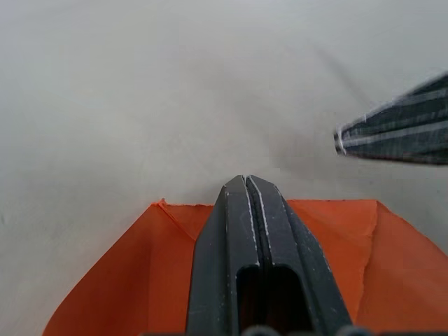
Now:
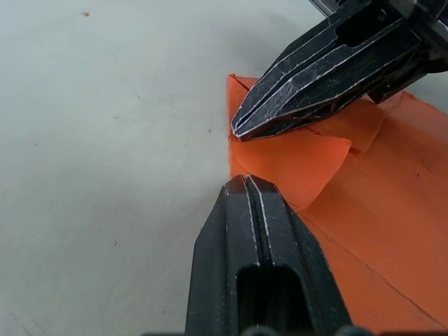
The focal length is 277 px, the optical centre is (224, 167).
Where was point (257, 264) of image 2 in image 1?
on the gripper
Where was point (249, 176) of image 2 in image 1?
on the gripper
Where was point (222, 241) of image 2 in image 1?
on the gripper
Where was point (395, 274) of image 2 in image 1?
out of view
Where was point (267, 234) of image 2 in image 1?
on the gripper
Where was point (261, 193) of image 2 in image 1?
on the gripper
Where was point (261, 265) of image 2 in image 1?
on the gripper
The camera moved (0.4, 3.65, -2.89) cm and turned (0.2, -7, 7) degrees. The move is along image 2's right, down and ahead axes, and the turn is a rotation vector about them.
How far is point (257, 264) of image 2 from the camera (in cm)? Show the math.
Same point in image 1: it moves with the camera, so can't triangulate
Depth by eye ≈ 5.8 cm
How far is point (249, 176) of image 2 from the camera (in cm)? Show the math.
Same point in image 1: it moves with the camera, so can't triangulate
Depth by eye ≈ 8.4 cm
